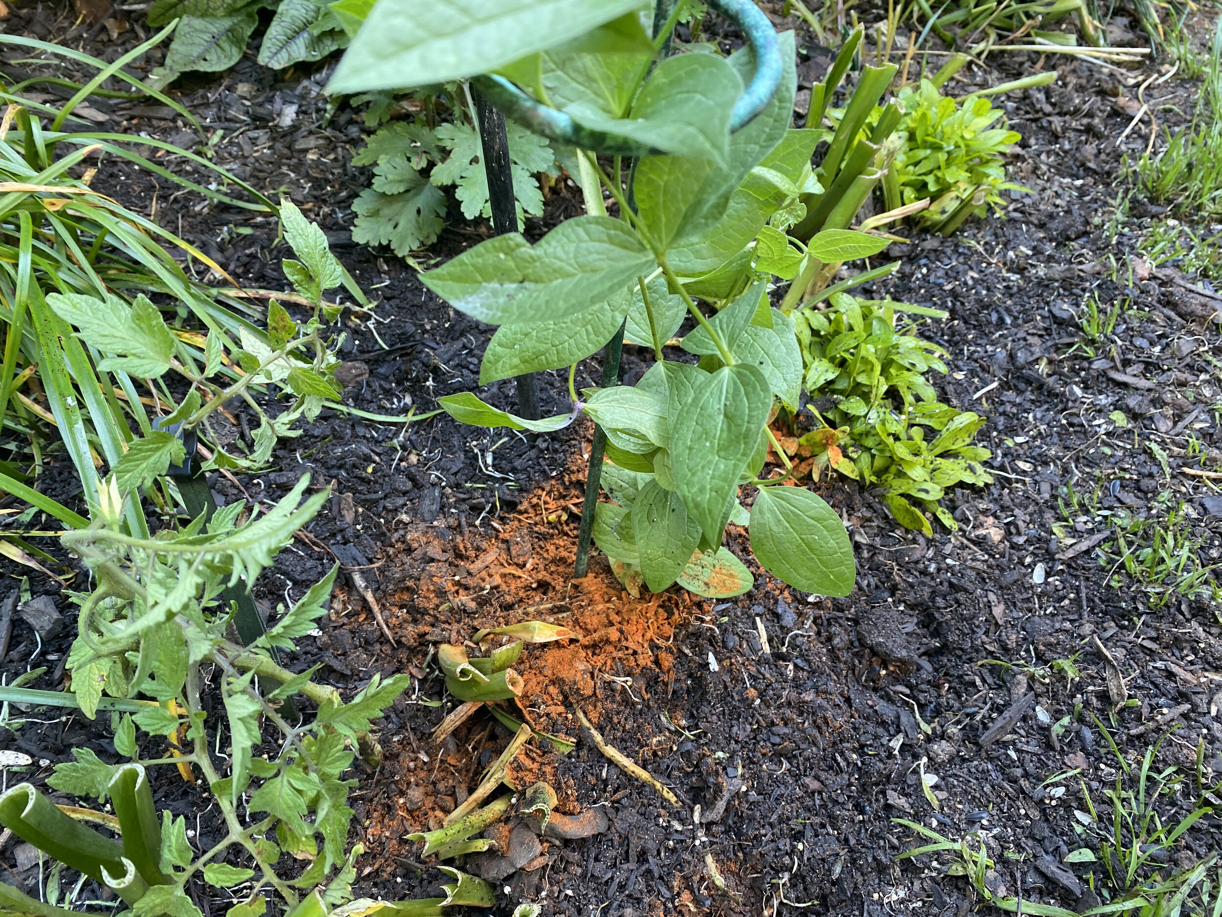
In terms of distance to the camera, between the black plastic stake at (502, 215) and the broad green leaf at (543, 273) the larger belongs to the black plastic stake.
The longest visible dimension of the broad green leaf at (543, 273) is 8 centimetres.
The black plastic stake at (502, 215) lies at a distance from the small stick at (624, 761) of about 32 centimetres.
